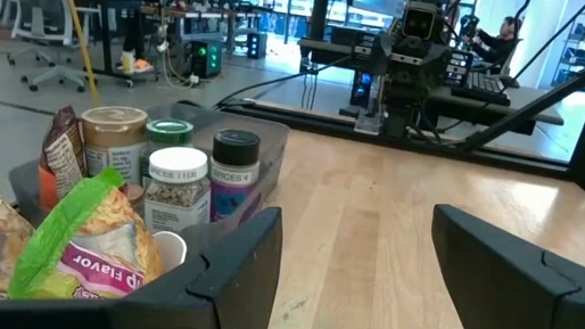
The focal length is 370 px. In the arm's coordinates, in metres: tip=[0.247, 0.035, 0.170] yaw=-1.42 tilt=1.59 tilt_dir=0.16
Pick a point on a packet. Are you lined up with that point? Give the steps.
Packet: at (91, 255)
Where the gripper would land if lowered straight down: below the image
Gap right in the image ~ -0.113 m
Gap up in the image ~ 0.053 m
Image right, in the arm's axes = (cos(yaw), sin(yaw)) = (cos(-1.42), sin(-1.42)) = (0.150, -0.989)
Image up, in the arm's axes = (-sin(yaw), cos(yaw)) = (0.989, 0.150)
Move = gap right * image right + gap up * image up = -0.113 * (0.150, -0.989) + 0.053 * (0.989, 0.150) = (0.035, 0.120) m
New position = tip + move = (0.247, 0.035) + (0.035, 0.120) = (0.282, 0.155) m
Length of the move = sqrt(0.035**2 + 0.120**2) = 0.125 m
Lined up (within 0.02 m)? 0.125 >= 0.02, so no
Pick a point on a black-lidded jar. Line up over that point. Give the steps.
Black-lidded jar: at (235, 155)
Where the gripper would land if lowered straight down: below the image
Gap right in the image ~ -0.082 m
Gap up in the image ~ 0.220 m
Image right, in the arm's axes = (cos(yaw), sin(yaw)) = (cos(-1.42), sin(-1.42)) = (0.150, -0.989)
Image up, in the arm's axes = (-sin(yaw), cos(yaw)) = (0.989, 0.150)
Move = gap right * image right + gap up * image up = -0.082 * (0.150, -0.989) + 0.220 * (0.989, 0.150) = (0.205, 0.114) m
New position = tip + move = (0.247, 0.035) + (0.205, 0.114) = (0.452, 0.149) m
Length of the move = sqrt(0.205**2 + 0.114**2) = 0.235 m
Lined up to begin with (within 0.02 m)? 0.235 >= 0.02, so no
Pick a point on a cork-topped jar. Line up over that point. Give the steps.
Cork-topped jar: at (114, 124)
Where the gripper would land if lowered straight down: below the image
Gap right in the image ~ -0.198 m
Gap up in the image ~ 0.232 m
Image right, in the arm's axes = (cos(yaw), sin(yaw)) = (cos(-1.42), sin(-1.42)) = (0.150, -0.989)
Image up, in the arm's axes = (-sin(yaw), cos(yaw)) = (0.989, 0.150)
Move = gap right * image right + gap up * image up = -0.198 * (0.150, -0.989) + 0.232 * (0.989, 0.150) = (0.200, 0.231) m
New position = tip + move = (0.247, 0.035) + (0.200, 0.231) = (0.447, 0.266) m
Length of the move = sqrt(0.200**2 + 0.231**2) = 0.306 m
Lined up to begin with (within 0.02 m)? 0.306 >= 0.02, so no
